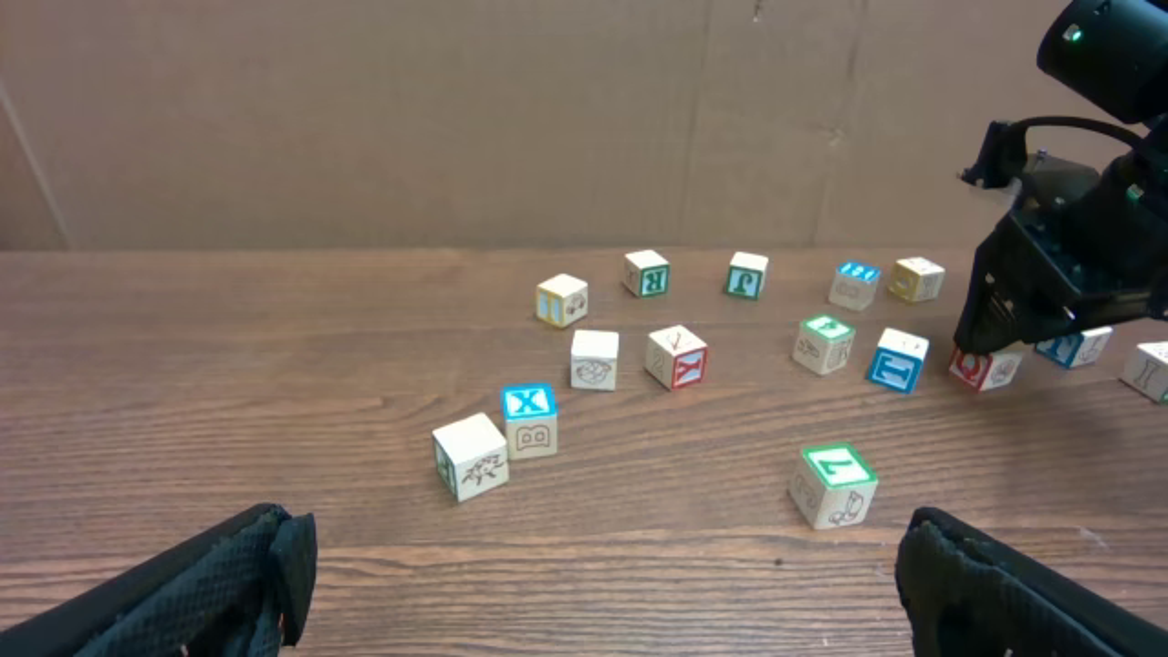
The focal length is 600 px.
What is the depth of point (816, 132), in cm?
57.8
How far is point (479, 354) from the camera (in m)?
0.441
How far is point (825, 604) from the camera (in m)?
0.271
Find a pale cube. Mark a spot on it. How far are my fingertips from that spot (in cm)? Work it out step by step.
Where the fingertips would meet: pixel (579, 540), depth ~ 9.5 cm
Pale cube: pixel (825, 338), depth ~ 41.7 cm
Forward = object depth - fingertip depth = 41.7 - 9.5 = 32.2 cm
Right of the fingertips ~ 17.0 cm
Down from the fingertips ~ -2.8 cm
Total distance = sqrt(forward**2 + right**2 + down**2) = sqrt(32.2**2 + 17.0**2 + (-2.8)**2) = 36.5 cm
